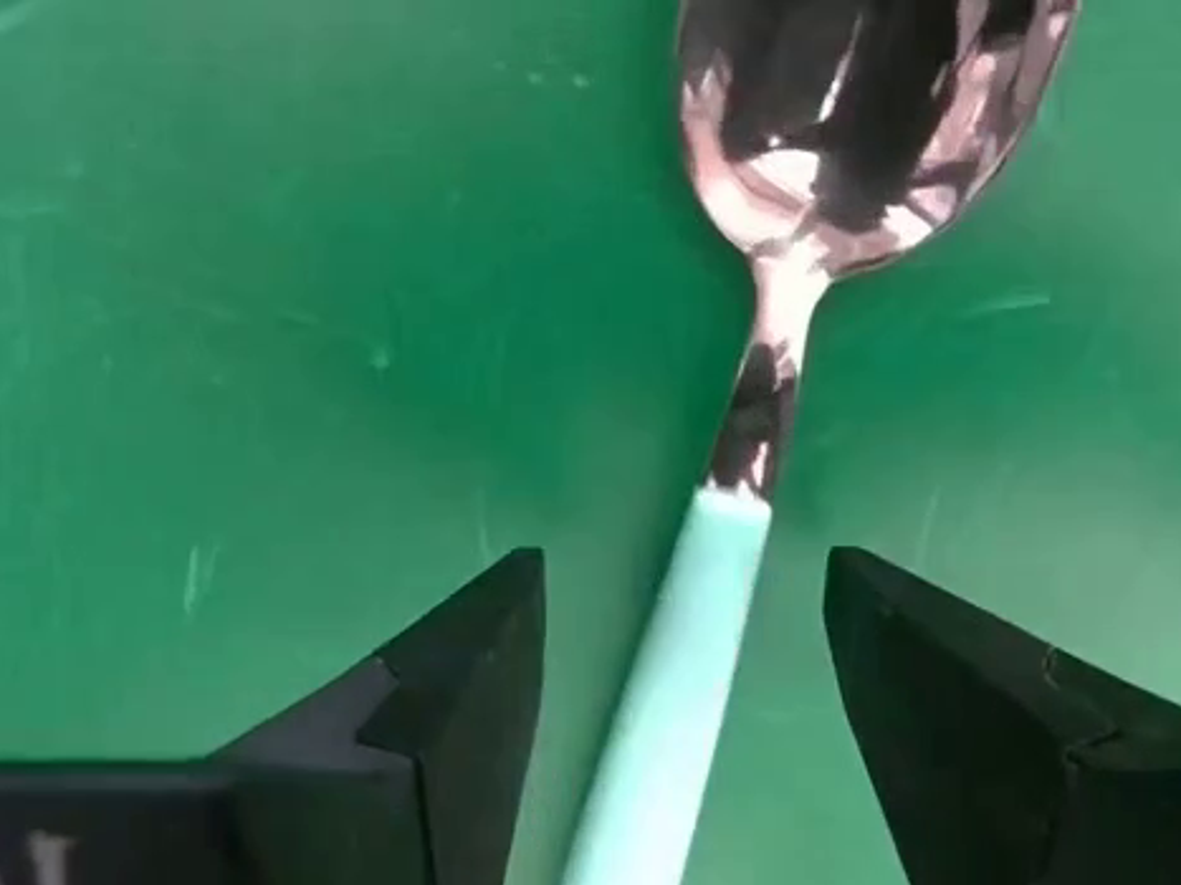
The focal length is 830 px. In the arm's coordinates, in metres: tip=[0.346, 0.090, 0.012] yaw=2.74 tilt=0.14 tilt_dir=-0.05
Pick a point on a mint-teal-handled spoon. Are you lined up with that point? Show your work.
Mint-teal-handled spoon: pixel (772, 380)
Going straight down, the gripper lands at: (709, 567)
Gap right in the image ≈ 0.007 m
Gap up in the image ≈ 0.026 m
Image right, in the arm's axes = (cos(yaw), sin(yaw)) = (cos(2.74), sin(2.74)) = (-0.920, 0.391)
Image up, in the arm's axes = (-sin(yaw), cos(yaw)) = (-0.391, -0.920)
Move = gap right × image right + gap up × image up = 0.007 × (-0.920, 0.391) + 0.026 × (-0.391, -0.920) = (-0.017, -0.021) m
New position = tip + move = (0.346, 0.090) + (-0.017, -0.021) = (0.329, 0.069) m
Length of the move = √((-0.017)² + (-0.021)²) = 0.027 m
Lined up (within 0.02 m)? 0.027 ≥ 0.02, so no
